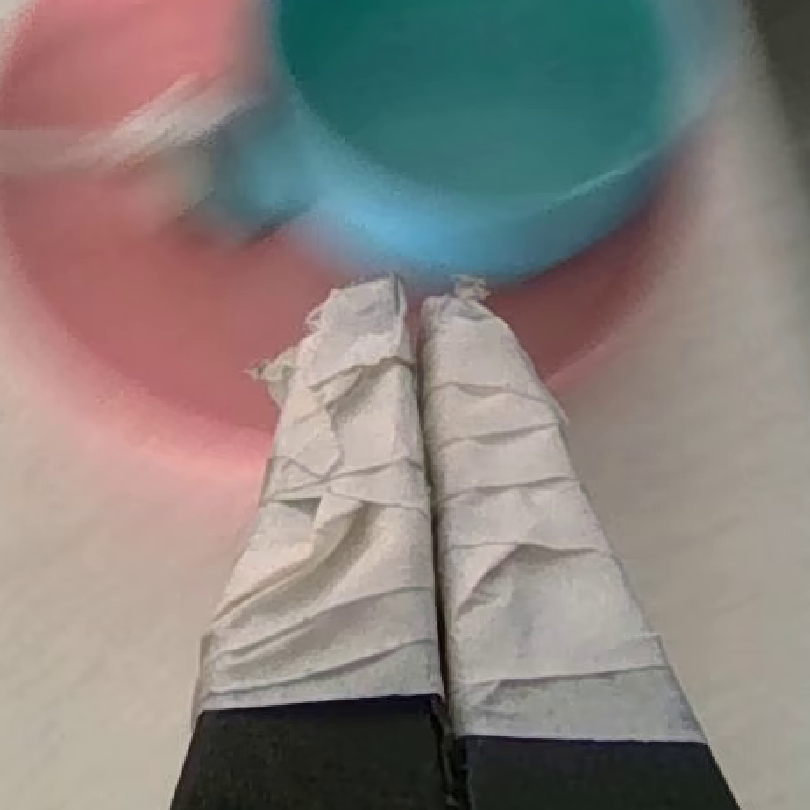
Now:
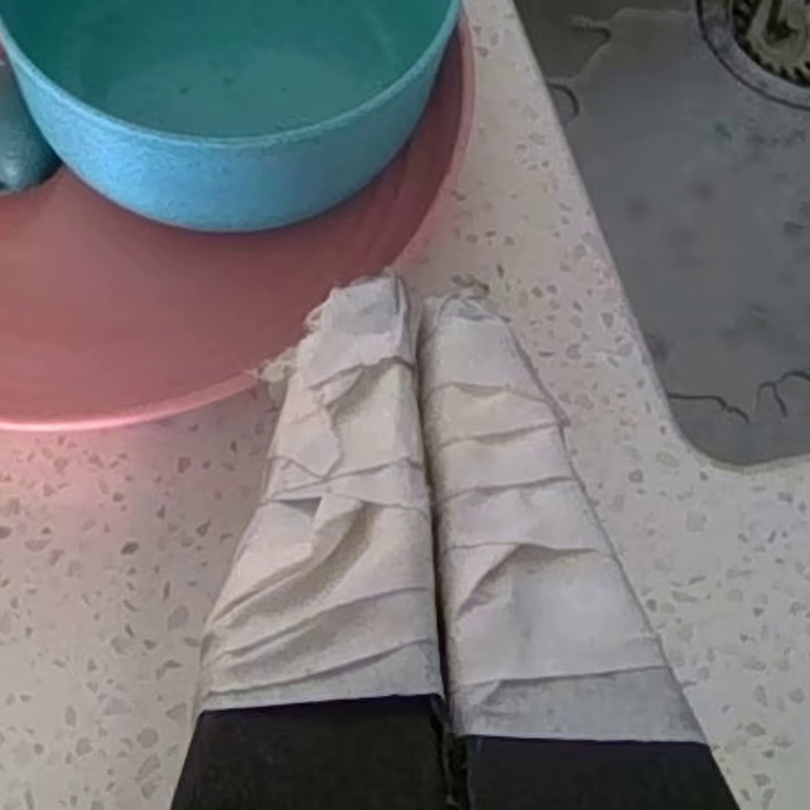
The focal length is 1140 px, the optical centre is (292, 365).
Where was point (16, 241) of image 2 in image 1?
[257, 275]
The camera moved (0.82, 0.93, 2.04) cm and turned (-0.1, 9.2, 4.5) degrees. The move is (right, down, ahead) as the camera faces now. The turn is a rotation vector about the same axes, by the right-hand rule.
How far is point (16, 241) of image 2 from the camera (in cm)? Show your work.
In image 1: (257, 275)
Lens distortion: small
With the camera's turn undone = (257, 275) rotated by (0.1, -9.2, -4.5) degrees = (64, 282)
Parallax in x = 64 - 16 = 48 px
Pixels from centre = 64 - 292 = -228 px
Depth = (focal length × move right - pixels from centre × move ahead) / parallax = (1140 × 0.82 - (-228) × 2.04) / 48 = (934.8 - (-465.12)) / 48 = 1399.92 / 48 = 29.2 cm
